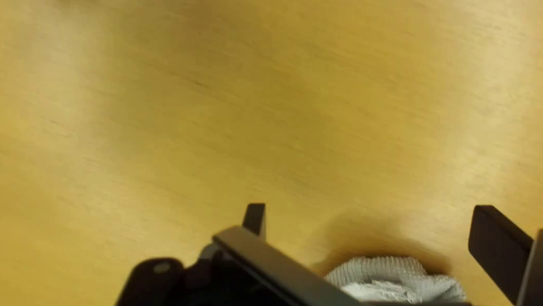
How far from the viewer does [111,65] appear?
15.39 inches

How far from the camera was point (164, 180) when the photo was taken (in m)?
0.41

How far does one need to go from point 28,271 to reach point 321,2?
1.535 feet

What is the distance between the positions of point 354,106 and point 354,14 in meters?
0.08

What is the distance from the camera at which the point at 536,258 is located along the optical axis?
0.331ft

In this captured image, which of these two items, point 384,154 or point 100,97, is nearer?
point 384,154

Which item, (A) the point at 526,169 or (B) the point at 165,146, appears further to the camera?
(B) the point at 165,146

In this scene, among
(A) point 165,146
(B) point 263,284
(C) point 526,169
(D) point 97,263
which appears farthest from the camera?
(D) point 97,263

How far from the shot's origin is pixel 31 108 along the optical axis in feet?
1.39

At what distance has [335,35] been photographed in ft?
1.10

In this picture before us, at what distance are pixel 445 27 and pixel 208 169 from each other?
0.843 ft

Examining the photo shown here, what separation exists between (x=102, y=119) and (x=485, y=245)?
1.237ft

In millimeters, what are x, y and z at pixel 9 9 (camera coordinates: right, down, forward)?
(-256, -141, 399)

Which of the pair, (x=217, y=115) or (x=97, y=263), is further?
(x=97, y=263)

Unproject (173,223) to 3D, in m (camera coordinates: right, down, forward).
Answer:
(-0.107, 0.078, 0.427)

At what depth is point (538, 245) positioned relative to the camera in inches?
4.23

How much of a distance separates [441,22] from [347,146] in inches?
5.21

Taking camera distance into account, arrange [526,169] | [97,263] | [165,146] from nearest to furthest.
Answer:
1. [526,169]
2. [165,146]
3. [97,263]

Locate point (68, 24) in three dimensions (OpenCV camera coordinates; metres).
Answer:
(-0.196, -0.124, 0.390)

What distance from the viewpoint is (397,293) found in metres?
0.35

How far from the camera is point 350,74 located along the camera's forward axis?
34.2cm

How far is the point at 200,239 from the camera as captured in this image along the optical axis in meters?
0.42

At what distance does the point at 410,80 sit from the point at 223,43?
0.564ft
